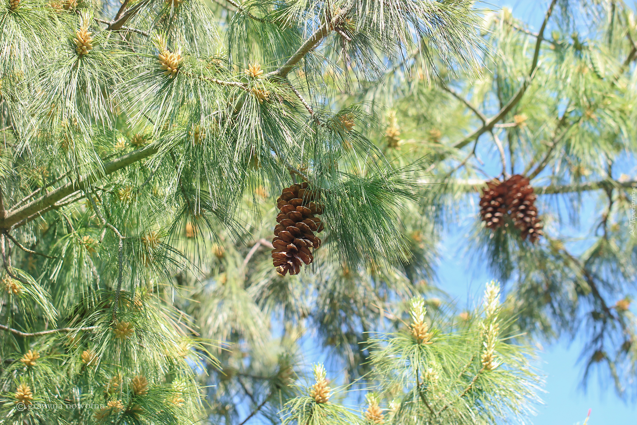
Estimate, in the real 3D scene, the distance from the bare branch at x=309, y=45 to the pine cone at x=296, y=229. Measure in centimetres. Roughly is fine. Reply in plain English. About 31 centimeters apart.
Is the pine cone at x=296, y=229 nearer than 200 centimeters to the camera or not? Yes.
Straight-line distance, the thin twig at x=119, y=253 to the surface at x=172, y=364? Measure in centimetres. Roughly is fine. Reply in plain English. Estimated: 31 centimeters.
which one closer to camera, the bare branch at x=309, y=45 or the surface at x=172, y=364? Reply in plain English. The bare branch at x=309, y=45 is closest.
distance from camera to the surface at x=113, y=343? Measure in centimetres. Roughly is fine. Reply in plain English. Estimated at 154 centimeters.
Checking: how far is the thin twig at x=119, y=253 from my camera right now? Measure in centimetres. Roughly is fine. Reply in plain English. The thin twig at x=119, y=253 sits about 154 centimeters away.
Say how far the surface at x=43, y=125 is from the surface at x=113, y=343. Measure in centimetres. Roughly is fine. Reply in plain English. About 41 centimeters.
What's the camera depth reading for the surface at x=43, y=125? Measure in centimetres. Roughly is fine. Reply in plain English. Close to 152 centimeters.
